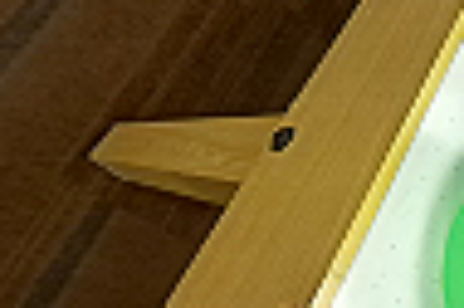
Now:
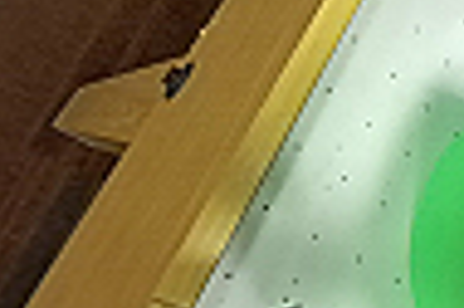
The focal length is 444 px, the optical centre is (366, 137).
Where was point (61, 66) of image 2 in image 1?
[96, 103]
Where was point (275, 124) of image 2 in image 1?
[387, 177]
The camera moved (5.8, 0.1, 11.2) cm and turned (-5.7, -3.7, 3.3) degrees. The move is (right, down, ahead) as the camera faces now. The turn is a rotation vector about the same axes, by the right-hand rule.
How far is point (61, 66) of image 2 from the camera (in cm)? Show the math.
In image 1: (96, 103)
Lens distortion: small
Corrected for the turn = (96, 103) rotated by (5.7, 3.7, -3.3) degrees = (129, 75)
Parallax in x = 129 − 61 = 68 px
Pixels from centre = 129 − 366 = -237 px
Depth = (focal length × move right − pixels from centre × move ahead) ÷ parallax = (444 × 5.8 − (-237) × 11.2) ÷ 68 = (2575.2 − (-2654.4)) ÷ 68 = 5229.6 ÷ 68 = 76.9 cm
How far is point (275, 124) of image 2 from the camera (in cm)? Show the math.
In image 1: (387, 177)
Lens distortion: small
Corrected for the turn = (387, 177) rotated by (5.7, 3.7, -3.3) degrees = (417, 131)
Parallax in x = 417 − 275 = 142 px
Pixels from centre = 417 − 366 = 51 px
Depth = (focal length × move right − pixels from centre × move ahead) ÷ parallax = (444 × 5.8 − 51 × 11.2) ÷ 142 = (2575.2 − 571.2) ÷ 142 = 2004 ÷ 142 = 14.1 cm
